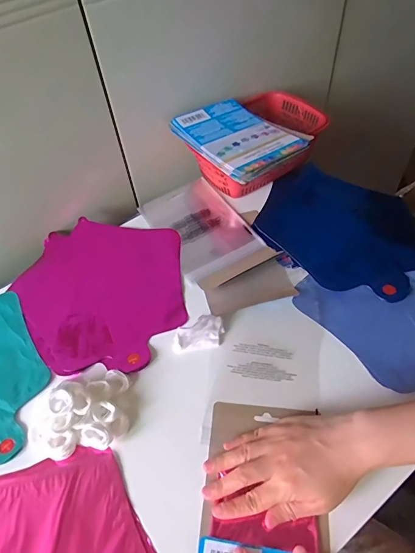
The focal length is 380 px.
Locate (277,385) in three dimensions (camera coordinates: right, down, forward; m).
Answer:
(0.078, 0.122, 0.426)

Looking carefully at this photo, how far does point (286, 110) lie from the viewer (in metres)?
0.68

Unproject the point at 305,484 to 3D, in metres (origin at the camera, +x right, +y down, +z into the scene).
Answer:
(0.086, 0.181, 0.333)

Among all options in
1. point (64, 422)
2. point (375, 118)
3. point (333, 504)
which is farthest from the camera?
point (375, 118)

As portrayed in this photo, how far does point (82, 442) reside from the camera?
393mm

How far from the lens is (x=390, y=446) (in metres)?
0.33

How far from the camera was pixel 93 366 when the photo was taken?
45.2cm

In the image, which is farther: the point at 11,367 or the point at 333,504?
the point at 11,367

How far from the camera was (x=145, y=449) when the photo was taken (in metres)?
0.40

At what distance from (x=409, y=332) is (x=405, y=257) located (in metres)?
0.13

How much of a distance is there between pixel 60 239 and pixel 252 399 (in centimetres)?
38.5

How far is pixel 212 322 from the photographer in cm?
46.1

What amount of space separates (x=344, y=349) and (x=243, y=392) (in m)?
0.13

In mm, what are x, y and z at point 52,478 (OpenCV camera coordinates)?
(-155, 202, 382)

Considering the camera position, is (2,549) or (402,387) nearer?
(2,549)

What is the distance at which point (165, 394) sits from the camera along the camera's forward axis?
0.43 metres

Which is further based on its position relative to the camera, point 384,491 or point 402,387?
point 402,387

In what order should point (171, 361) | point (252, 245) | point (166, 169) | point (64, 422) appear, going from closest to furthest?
1. point (64, 422)
2. point (171, 361)
3. point (252, 245)
4. point (166, 169)

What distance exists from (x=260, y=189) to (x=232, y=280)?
19.4 cm

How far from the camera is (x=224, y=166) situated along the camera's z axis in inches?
20.27

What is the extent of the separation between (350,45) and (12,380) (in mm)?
932

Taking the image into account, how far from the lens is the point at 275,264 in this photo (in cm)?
53.2

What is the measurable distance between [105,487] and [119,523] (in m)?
0.04
